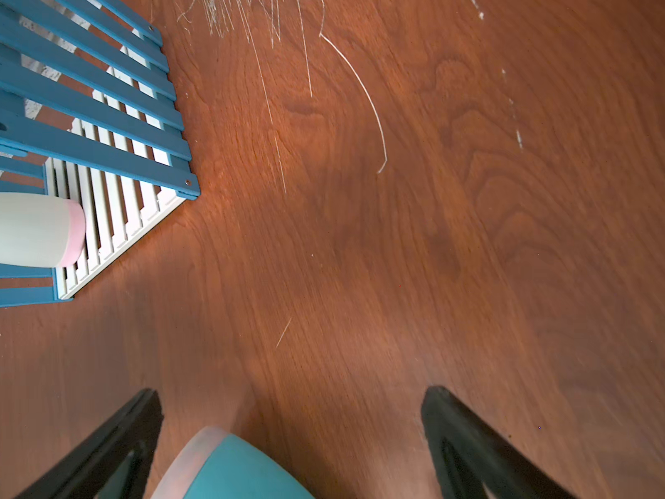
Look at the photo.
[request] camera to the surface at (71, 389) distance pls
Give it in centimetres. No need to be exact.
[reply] Roughly 35 centimetres.
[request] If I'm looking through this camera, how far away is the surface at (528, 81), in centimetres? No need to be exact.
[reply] About 16 centimetres from the camera.
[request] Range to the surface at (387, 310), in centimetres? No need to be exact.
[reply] 18 centimetres.
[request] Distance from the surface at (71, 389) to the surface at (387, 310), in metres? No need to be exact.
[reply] Best guess: 0.46 metres.
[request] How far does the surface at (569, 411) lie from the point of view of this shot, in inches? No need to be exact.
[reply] The surface at (569, 411) sits about 6 inches away.
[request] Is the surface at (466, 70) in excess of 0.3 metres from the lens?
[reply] no
